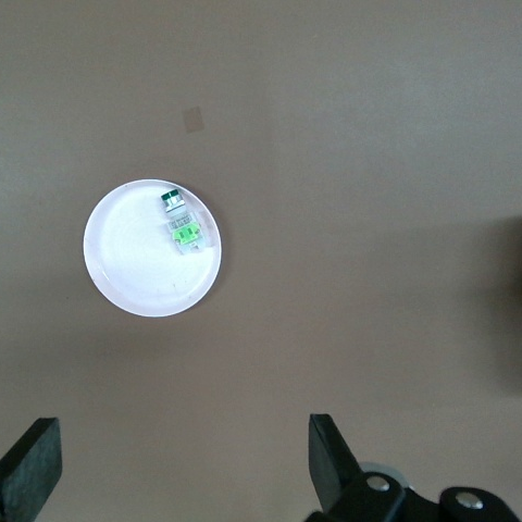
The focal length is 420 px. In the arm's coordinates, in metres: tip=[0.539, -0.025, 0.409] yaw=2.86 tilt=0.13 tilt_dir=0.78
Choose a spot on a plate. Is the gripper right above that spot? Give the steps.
Plate: at (139, 271)
Spot straight below the gripper: (225, 251)
Gap right in the image ≈ -0.118 m
Gap up in the image ≈ -0.027 m
Image right, in the arm's axes = (cos(yaw), sin(yaw)) = (cos(2.86), sin(2.86)) = (-0.961, 0.278)
Image up, in the arm's axes = (-sin(yaw), cos(yaw)) = (-0.278, -0.961)
Move = gap right * image right + gap up * image up = -0.118 * (-0.961, 0.278) + (-0.027) * (-0.278, -0.961) = (0.121, -0.007) m
New position = tip + move = (0.539, -0.025) + (0.121, -0.007) = (0.660, -0.032) m
Distance to move = sqrt(0.121^2 + (-0.007)^2) = 0.121 m
Lined up (within 0.02 m)? 0.121 >= 0.02, so no
